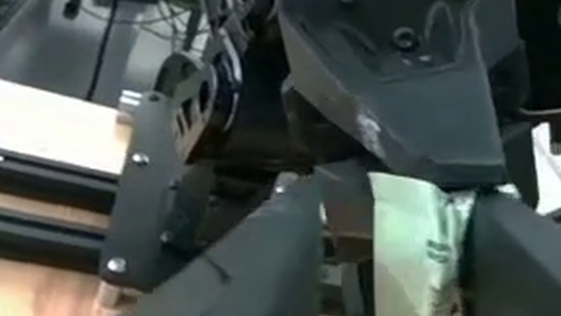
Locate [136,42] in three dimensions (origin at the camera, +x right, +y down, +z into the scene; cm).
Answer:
(-51.2, -41.8, 231.3)

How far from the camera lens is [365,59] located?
14.3 centimetres

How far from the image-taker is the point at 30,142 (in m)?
0.467

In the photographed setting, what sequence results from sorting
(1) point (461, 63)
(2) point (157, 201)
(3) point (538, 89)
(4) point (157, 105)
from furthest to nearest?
1. (4) point (157, 105)
2. (2) point (157, 201)
3. (3) point (538, 89)
4. (1) point (461, 63)

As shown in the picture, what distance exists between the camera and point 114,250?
0.381 m

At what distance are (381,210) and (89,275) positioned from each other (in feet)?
1.037

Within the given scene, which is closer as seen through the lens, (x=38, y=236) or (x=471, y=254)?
(x=471, y=254)

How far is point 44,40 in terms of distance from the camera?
2137 millimetres

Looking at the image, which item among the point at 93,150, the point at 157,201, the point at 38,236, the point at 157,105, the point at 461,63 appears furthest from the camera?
the point at 157,105

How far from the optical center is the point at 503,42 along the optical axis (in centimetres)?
15.5

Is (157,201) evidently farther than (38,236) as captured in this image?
Yes

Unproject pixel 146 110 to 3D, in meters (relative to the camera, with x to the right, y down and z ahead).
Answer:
(-0.104, -0.038, 0.511)

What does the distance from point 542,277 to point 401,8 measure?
89 millimetres

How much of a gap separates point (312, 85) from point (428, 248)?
0.057 metres

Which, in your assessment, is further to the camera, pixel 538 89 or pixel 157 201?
pixel 157 201

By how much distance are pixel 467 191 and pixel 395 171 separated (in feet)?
0.052

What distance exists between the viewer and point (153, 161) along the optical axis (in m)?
0.461

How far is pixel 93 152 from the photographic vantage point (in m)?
0.481

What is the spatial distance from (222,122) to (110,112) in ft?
0.776

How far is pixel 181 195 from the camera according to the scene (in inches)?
15.84

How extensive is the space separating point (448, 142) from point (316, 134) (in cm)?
4.1

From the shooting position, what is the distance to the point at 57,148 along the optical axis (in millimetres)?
471

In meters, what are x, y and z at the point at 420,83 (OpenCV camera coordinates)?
(0.030, -0.016, 0.132)
